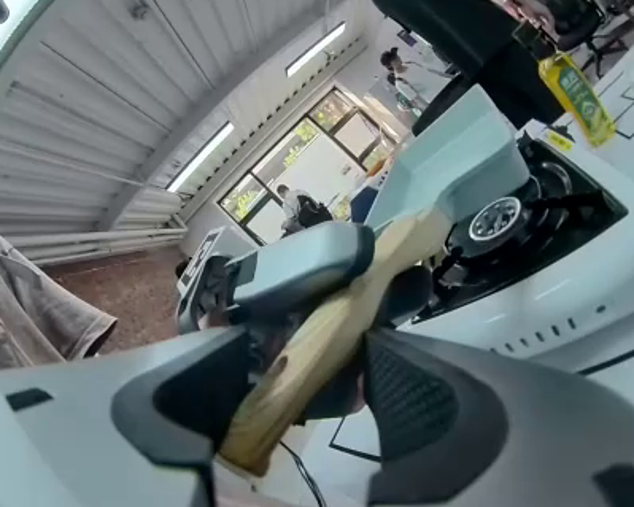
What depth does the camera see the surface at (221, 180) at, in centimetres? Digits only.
397.2
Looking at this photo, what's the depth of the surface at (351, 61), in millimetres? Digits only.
3580
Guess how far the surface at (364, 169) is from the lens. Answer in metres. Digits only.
4.142
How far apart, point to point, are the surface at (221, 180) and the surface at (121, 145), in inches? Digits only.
86.0
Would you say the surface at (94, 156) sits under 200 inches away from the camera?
yep
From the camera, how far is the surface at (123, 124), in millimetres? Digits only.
1631
